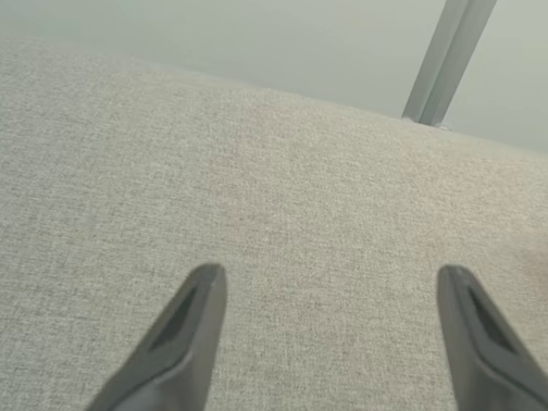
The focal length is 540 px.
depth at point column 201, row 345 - 9 centimeters.
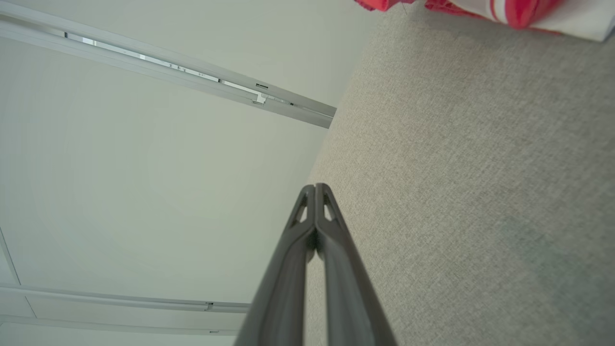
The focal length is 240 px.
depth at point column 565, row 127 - 11 centimeters.
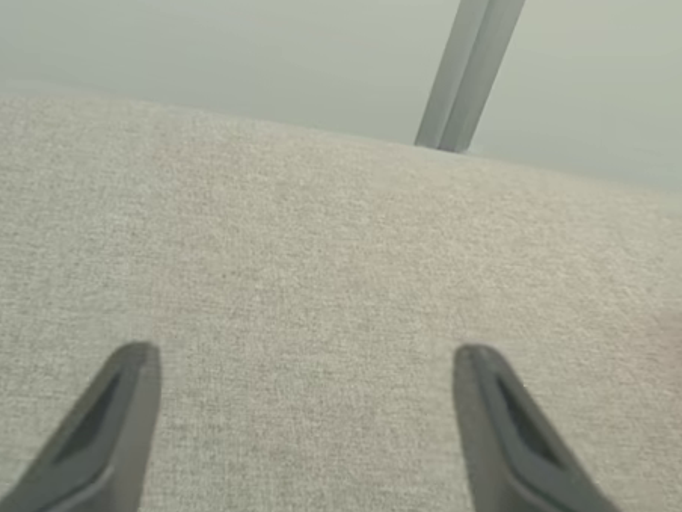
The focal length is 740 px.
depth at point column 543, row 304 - 33 centimeters.
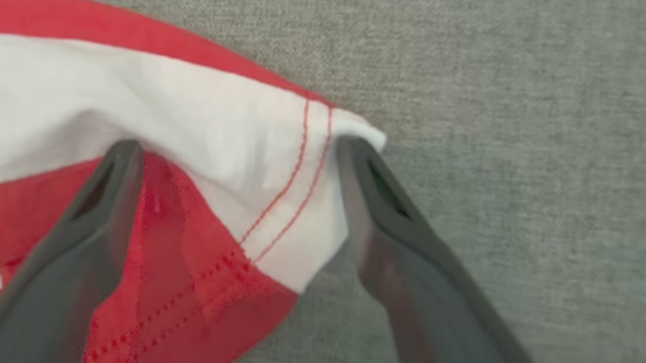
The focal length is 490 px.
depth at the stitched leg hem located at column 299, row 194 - 11 centimeters.
